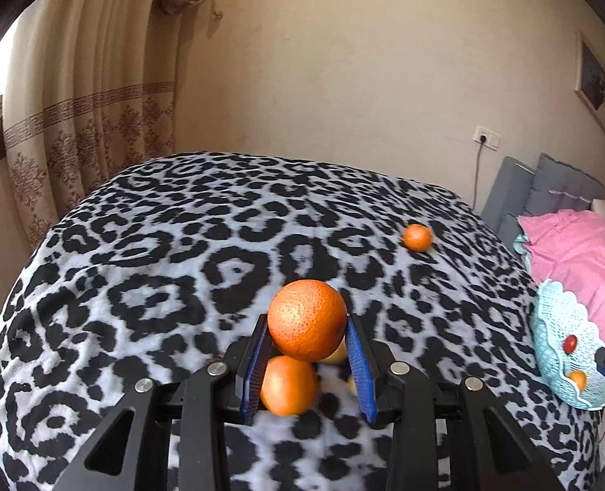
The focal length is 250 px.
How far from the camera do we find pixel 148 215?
27.5 cm

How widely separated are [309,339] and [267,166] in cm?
39.1

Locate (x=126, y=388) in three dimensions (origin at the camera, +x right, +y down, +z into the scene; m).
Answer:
(-0.130, 0.102, 0.127)

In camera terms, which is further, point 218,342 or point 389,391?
point 218,342

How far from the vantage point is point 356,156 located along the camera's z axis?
1089mm

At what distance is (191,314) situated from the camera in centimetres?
19.2

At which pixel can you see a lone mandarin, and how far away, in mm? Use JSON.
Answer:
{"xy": [418, 236], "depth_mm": 297}

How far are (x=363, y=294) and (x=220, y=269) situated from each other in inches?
5.67

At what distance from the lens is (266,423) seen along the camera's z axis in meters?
0.135

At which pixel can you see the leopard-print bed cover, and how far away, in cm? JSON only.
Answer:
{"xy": [148, 273], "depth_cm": 20.8}

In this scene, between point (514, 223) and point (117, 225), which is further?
point (514, 223)

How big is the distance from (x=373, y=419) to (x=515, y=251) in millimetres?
1401

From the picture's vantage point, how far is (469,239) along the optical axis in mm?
366

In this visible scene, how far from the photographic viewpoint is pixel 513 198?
3.252ft

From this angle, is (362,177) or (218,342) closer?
(218,342)

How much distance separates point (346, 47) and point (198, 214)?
3.299 feet

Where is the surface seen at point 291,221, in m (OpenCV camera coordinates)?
(-0.014, -0.030, 0.312)

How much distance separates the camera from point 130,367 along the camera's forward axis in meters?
0.141

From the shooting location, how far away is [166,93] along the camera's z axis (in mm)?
859
